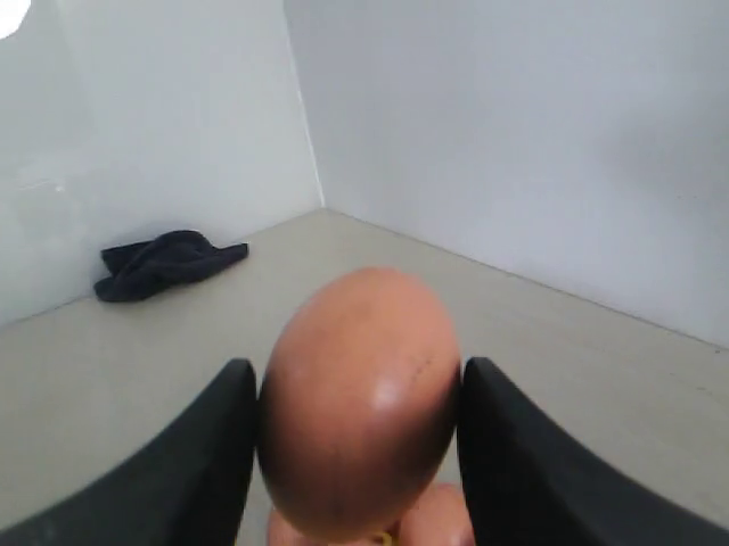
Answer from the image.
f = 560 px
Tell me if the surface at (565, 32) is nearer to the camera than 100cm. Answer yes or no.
Yes

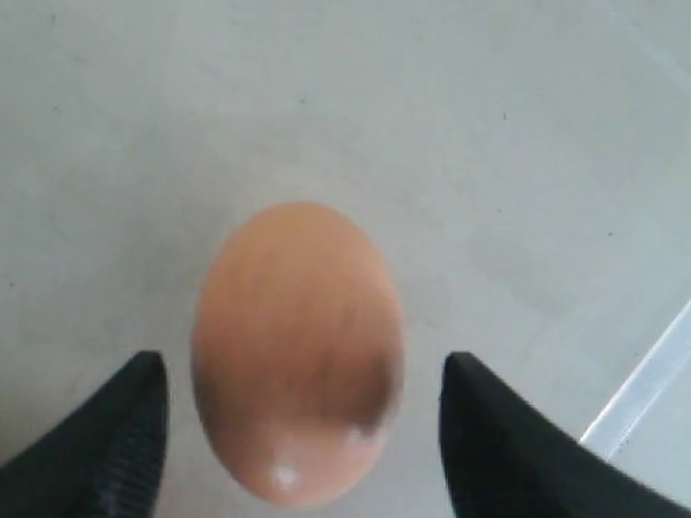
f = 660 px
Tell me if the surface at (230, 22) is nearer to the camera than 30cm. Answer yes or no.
Yes

